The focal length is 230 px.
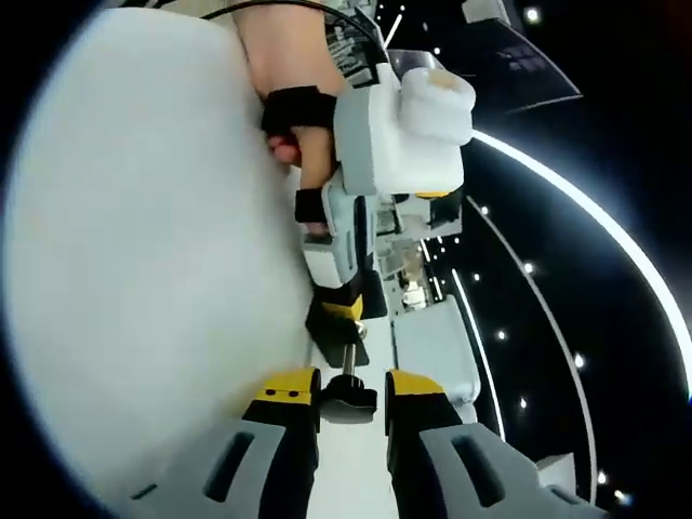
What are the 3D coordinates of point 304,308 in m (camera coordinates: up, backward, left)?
(-0.033, -0.152, 0.035)

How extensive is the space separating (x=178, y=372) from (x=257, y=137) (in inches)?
5.26

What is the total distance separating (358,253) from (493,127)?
3.65m

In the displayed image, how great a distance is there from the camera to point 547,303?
2266 mm

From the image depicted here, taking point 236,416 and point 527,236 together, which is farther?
point 527,236

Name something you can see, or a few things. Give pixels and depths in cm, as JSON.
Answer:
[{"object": "small black knob", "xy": [347, 396], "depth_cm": 9.6}]

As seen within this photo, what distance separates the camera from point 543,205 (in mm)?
2162

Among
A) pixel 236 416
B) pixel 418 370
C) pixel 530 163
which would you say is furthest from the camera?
pixel 530 163

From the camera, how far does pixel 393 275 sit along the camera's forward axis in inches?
122.69

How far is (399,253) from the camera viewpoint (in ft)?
10.24

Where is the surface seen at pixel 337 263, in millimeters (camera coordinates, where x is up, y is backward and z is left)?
(-1, -139, 11)

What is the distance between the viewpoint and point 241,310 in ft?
0.30

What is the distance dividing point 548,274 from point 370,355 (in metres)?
3.19

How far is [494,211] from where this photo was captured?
3.43 m

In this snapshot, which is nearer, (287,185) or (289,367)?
(289,367)

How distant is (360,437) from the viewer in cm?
21.6

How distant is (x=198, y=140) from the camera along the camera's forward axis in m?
0.07

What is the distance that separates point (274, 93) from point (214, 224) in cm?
7.7
